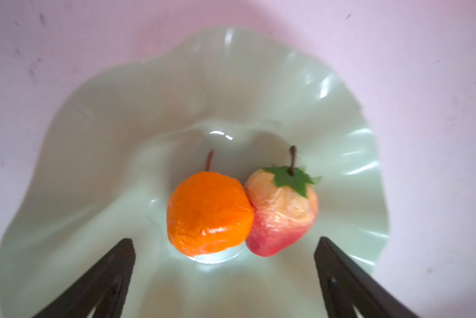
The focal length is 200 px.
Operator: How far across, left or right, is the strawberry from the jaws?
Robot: right: 4.3 cm
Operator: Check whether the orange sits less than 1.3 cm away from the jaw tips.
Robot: nope
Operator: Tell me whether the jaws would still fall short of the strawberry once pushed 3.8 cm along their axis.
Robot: yep
